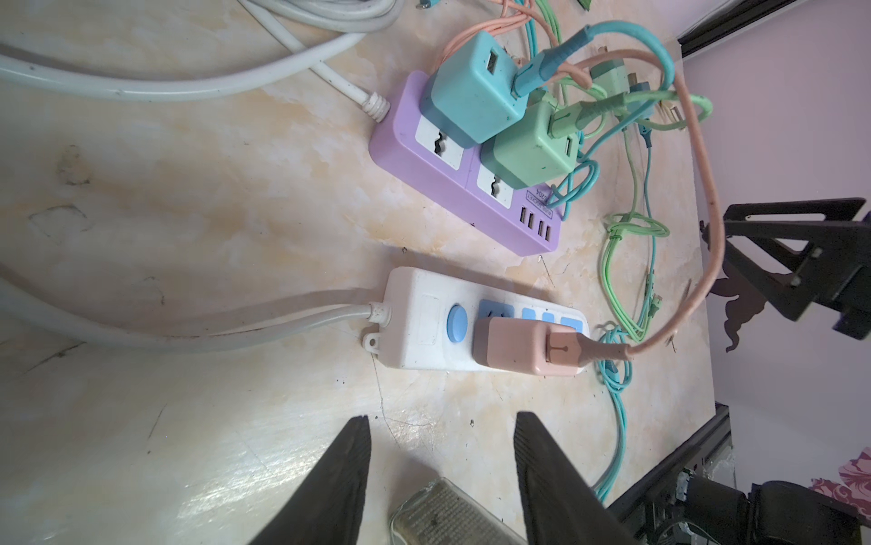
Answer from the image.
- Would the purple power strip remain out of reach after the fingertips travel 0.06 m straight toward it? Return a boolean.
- true
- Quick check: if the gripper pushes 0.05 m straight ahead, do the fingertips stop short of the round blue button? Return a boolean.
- true
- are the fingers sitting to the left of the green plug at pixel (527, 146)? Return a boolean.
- true
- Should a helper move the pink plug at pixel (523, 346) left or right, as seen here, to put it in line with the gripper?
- left
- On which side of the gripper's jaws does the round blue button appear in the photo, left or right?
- right
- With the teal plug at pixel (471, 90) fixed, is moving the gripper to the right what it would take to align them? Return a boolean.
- true
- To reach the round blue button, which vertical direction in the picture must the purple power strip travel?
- down
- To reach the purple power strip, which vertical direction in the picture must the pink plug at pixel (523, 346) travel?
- up
